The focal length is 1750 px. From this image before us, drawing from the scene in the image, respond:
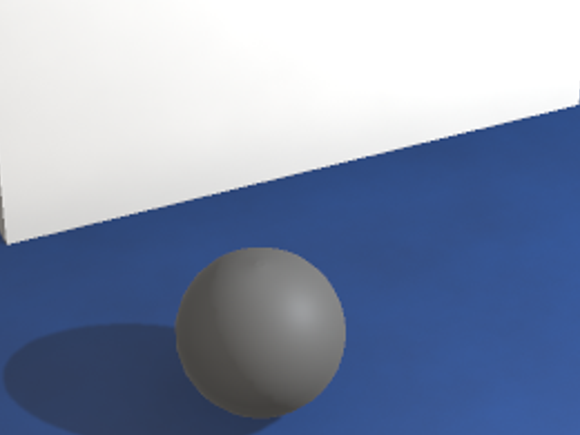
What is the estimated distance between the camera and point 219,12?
30.28 inches

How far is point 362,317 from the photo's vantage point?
74.9 centimetres

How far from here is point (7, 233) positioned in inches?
30.93

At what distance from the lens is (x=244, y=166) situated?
0.822 m
